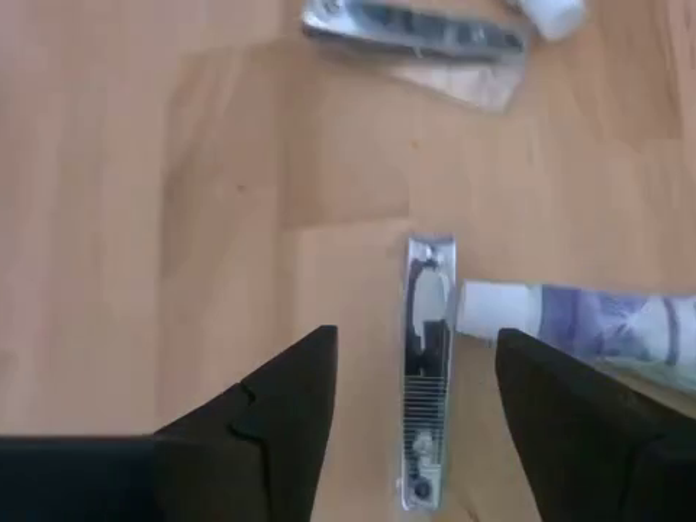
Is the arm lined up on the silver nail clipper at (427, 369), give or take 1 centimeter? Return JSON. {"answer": false}
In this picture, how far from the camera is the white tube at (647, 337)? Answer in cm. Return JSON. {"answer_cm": 12.2}
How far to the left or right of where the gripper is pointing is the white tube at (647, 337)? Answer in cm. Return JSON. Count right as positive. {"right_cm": 5.9}
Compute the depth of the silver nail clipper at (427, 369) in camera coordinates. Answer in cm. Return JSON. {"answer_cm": 13.6}
